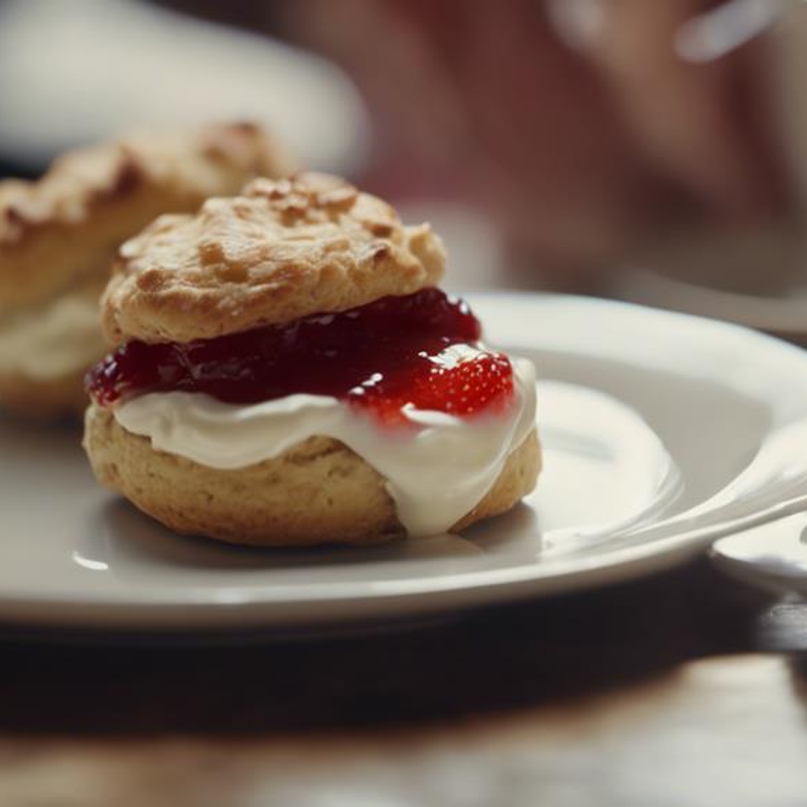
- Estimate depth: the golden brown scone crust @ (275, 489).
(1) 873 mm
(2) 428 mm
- 2
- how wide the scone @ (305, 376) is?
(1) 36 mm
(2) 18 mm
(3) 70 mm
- 3
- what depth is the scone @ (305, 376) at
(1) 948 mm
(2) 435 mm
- 2
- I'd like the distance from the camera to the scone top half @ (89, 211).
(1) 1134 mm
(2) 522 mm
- 2
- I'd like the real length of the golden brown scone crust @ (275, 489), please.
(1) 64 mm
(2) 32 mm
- 1
